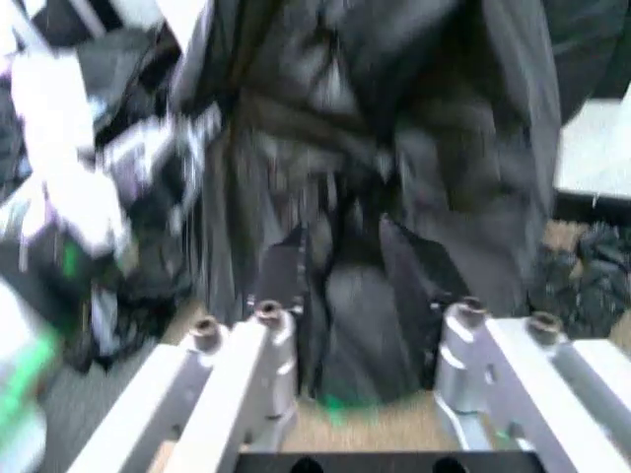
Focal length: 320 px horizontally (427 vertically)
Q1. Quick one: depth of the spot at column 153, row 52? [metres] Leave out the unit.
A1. 0.805

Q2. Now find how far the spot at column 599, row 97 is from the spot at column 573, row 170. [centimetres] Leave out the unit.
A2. 14.2

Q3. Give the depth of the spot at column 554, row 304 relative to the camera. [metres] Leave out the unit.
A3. 0.487

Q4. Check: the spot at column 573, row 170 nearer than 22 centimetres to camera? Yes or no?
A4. No.

